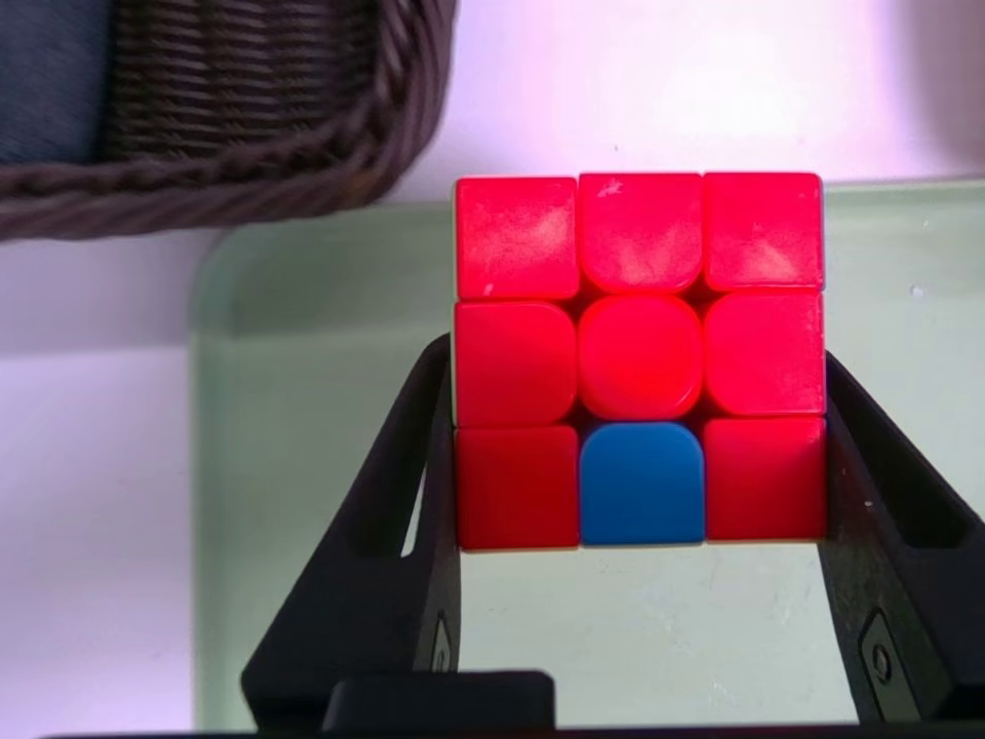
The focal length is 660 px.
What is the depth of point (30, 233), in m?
0.144
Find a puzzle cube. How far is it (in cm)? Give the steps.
Position in the image: (638, 357)
Endpoints: (637, 174), (642, 543)
Size in the image = √((642 − 637)² + (543 − 174)²) = 369 px
True size ≈ 5.9 cm
Distance = focal length × true size / size in the image = 660 × 5.9 / 369 = 10.6 cm
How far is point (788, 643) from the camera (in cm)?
23.4
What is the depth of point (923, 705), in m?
0.072
